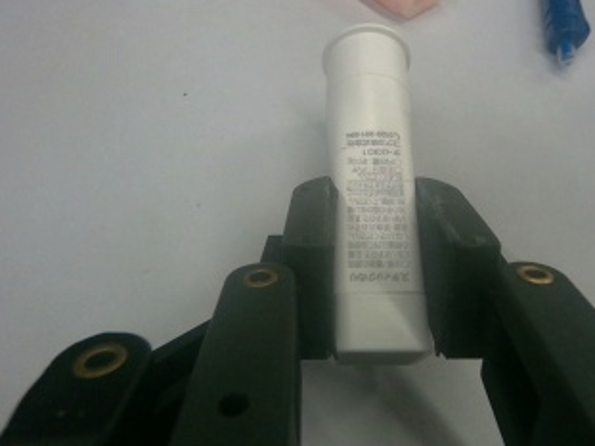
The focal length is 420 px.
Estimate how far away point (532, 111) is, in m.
0.147
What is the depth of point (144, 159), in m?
0.134
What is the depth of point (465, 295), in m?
0.074
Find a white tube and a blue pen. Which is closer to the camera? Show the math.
White tube: at (381, 326), depth ≈ 8.0 cm
Blue pen: at (563, 12), depth ≈ 16.3 cm
Compare the depths: 8.0 < 16.3
Closer: white tube
